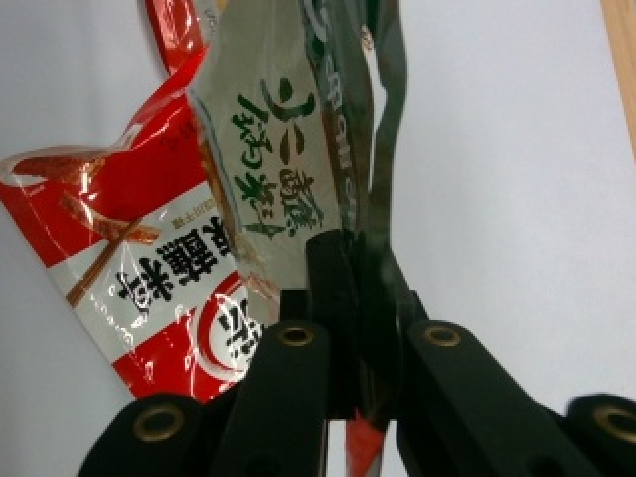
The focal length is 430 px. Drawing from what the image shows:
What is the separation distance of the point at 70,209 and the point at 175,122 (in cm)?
6.9

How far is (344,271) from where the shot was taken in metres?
0.088

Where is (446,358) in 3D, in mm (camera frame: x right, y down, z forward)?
(19, 18, 66)

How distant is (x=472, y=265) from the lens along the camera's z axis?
31.4cm

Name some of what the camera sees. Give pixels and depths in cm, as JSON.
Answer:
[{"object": "silver bag", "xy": [283, 150], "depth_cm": 10.5}]

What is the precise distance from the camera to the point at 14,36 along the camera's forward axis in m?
0.229

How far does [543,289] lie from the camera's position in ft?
1.098

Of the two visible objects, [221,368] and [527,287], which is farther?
[527,287]

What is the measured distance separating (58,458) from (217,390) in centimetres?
8.2

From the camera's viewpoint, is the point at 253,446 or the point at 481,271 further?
the point at 481,271

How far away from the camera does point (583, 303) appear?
34.7 cm

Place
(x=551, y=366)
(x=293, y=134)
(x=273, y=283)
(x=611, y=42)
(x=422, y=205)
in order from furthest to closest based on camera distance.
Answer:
(x=611, y=42)
(x=551, y=366)
(x=422, y=205)
(x=273, y=283)
(x=293, y=134)

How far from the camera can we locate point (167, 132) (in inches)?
8.86

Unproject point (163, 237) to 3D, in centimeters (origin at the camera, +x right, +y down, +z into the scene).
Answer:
(-8.4, -0.1, 23.3)

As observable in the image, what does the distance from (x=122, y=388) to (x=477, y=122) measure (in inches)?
11.97

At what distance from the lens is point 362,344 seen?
7.8cm

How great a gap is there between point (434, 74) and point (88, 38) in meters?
0.236

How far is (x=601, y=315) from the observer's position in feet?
1.155
